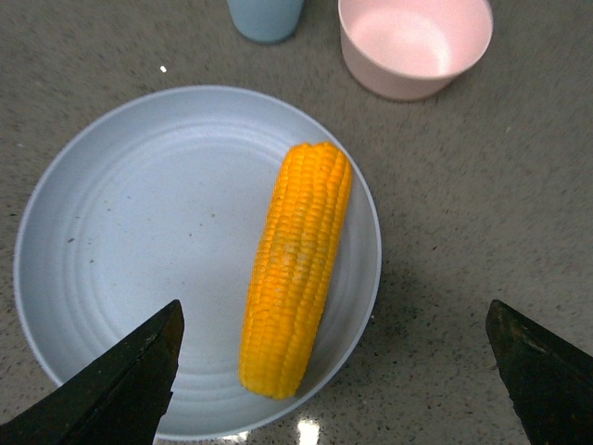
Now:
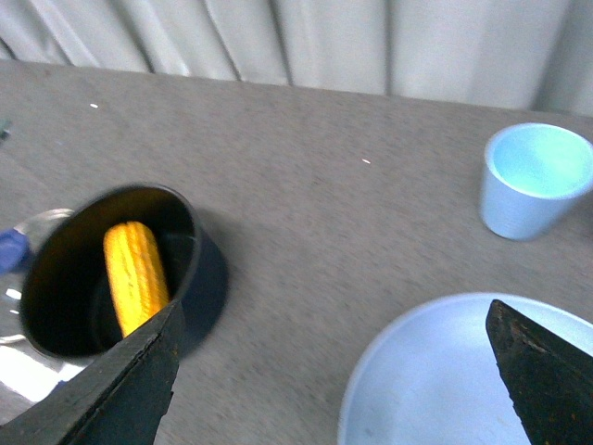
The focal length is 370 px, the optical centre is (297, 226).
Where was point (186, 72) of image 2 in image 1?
out of view
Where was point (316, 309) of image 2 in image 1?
[25, 121]
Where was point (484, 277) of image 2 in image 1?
[224, 82]
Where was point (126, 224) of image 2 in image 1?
out of view
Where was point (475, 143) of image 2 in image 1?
out of view
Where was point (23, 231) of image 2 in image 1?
out of view
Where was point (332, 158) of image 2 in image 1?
out of view
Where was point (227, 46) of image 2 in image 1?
out of view
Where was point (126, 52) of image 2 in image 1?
out of view
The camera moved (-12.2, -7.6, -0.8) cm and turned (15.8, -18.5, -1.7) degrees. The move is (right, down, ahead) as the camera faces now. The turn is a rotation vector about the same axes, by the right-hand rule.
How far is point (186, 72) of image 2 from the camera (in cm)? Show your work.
Match in image 1: out of view, so can't triangulate
Depth ≈ 60.2 cm
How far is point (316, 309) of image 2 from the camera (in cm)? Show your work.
Match in image 1: (25, 121)
Lens distortion: small
With the camera's turn undone = (25, 121) rotated by (-15.8, 18.5, 1.7) degrees = (186, 229)
Shift in x = 186 − 316 = -130 px
Pixels from centre = 186 − 297 = -111 px
Depth = (focal length × move right − pixels from centre × move ahead) / shift = (370 × (-12.2) − (-111) × (-0.8)) / (-130) = (-4514 − 88.8) / (-130) = -4602.8 / (-130) = 35.4 cm
